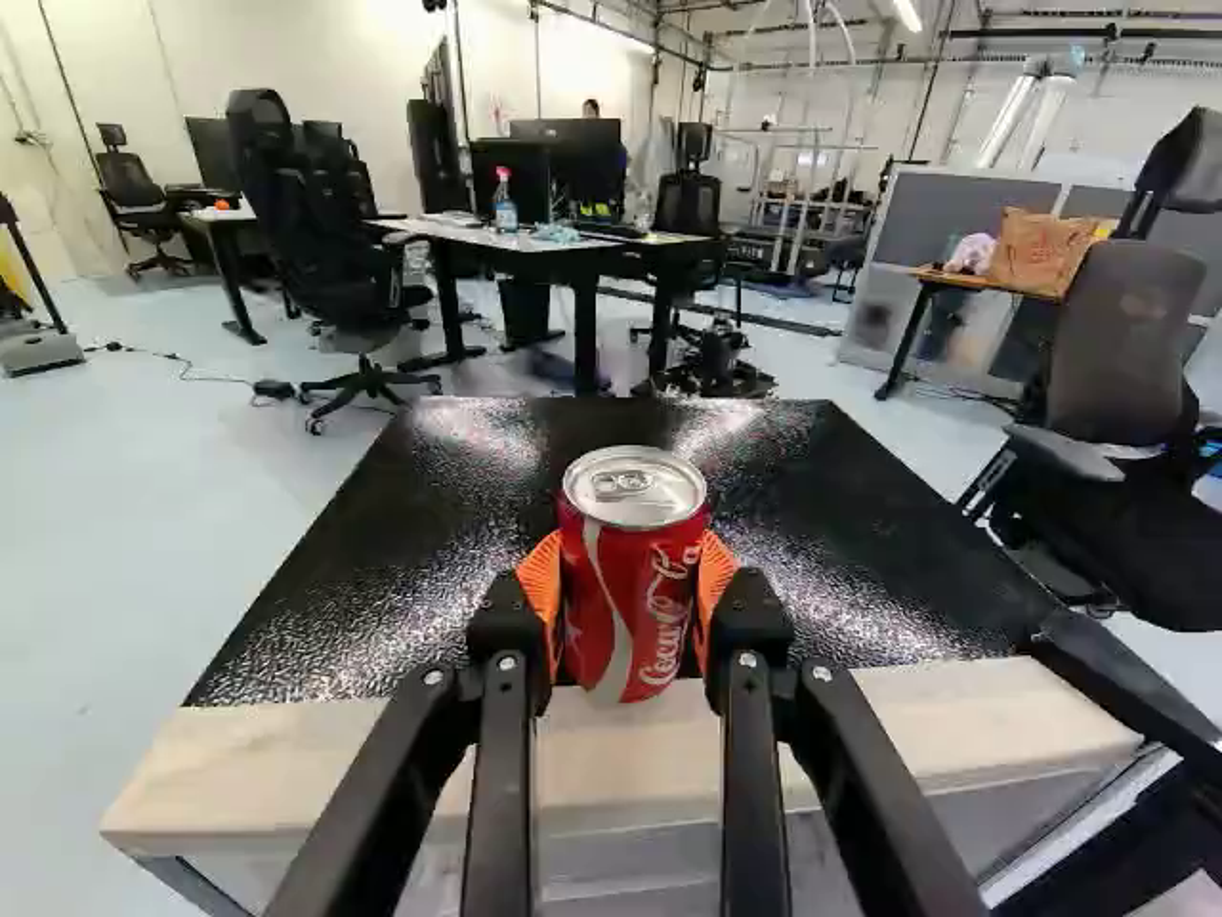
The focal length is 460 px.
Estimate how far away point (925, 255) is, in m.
2.736
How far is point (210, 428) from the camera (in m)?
1.979
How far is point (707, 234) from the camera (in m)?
2.513
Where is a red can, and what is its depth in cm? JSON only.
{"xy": [634, 507], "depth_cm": 16.3}
